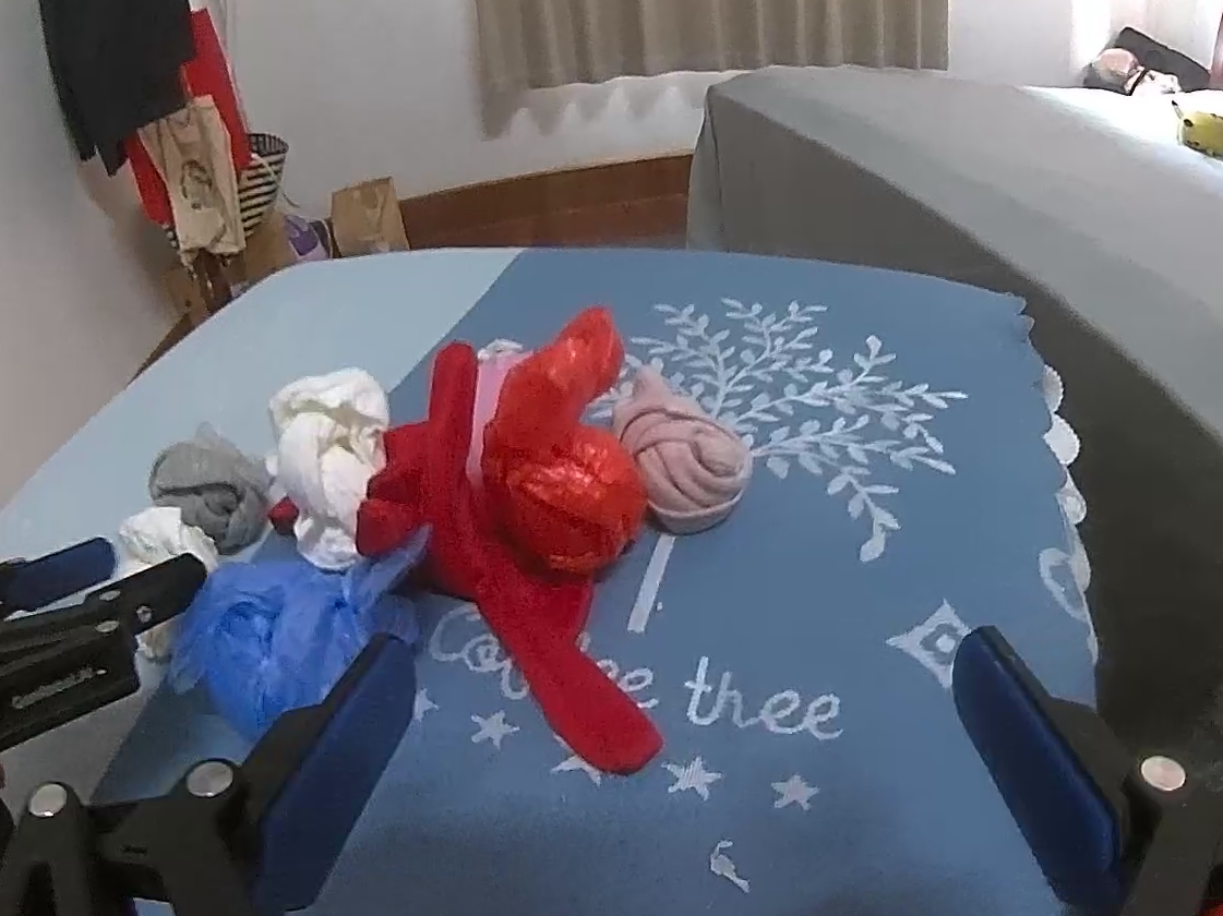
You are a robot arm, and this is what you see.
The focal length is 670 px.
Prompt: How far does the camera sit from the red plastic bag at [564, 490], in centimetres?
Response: About 18.8 cm

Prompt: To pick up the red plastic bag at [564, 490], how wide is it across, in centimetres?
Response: About 4.1 cm

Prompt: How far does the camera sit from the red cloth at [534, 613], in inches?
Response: About 7.9 in

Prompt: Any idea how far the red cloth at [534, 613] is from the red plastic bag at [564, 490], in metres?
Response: About 0.043 m

